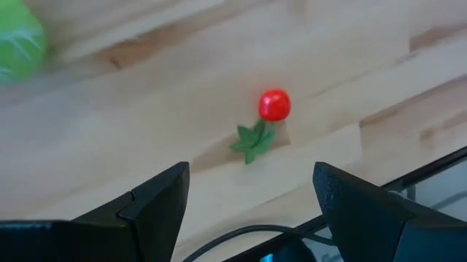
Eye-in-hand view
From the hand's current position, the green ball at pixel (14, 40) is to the left.
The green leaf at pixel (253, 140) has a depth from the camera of 20.3 cm.
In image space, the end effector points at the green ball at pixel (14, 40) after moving up.
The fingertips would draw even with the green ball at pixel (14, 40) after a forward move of 2.4 cm.
